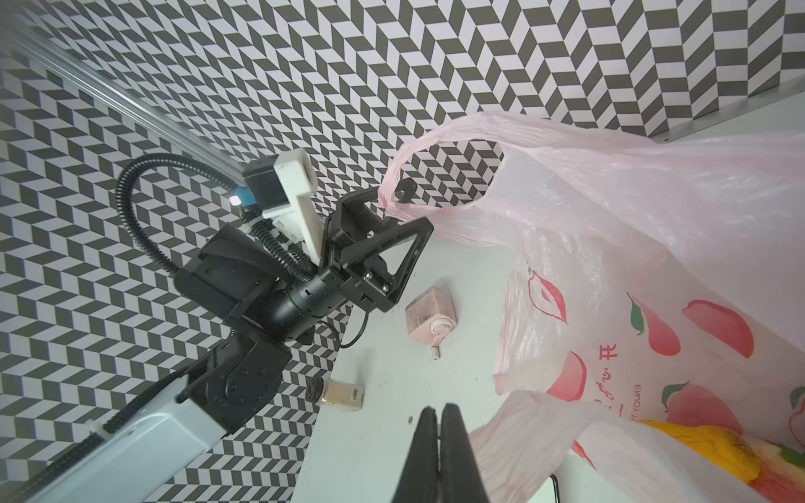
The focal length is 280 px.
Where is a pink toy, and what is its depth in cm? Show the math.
Position in the image: (432, 322)
Edges: (415, 339), (452, 302)
Size in pixels = √((452 - 415)² + (339 - 302)²) = 52 px
Real size ≈ 8.5 cm
Distance from the camera = focal length × real size / size in pixels = 280 × 8.5 / 52 = 45.8 cm
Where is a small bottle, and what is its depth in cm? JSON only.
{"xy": [328, 392], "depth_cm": 50.9}
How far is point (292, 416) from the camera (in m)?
0.675
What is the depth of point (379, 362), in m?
0.544
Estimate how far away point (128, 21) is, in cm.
40.6
